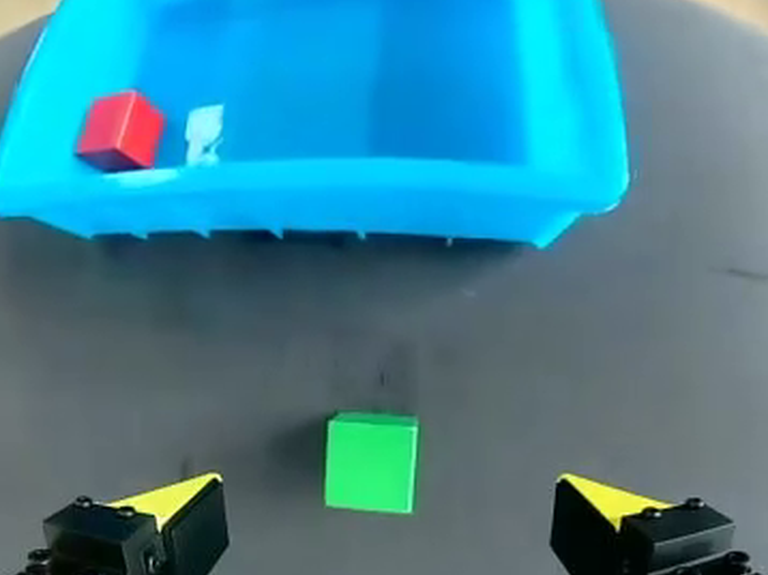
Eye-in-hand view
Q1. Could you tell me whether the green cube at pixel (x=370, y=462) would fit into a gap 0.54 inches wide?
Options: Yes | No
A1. No

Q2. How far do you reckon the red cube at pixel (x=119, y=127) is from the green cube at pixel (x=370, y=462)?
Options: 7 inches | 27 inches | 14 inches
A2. 7 inches

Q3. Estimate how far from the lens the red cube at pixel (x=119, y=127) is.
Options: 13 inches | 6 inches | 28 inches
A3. 6 inches

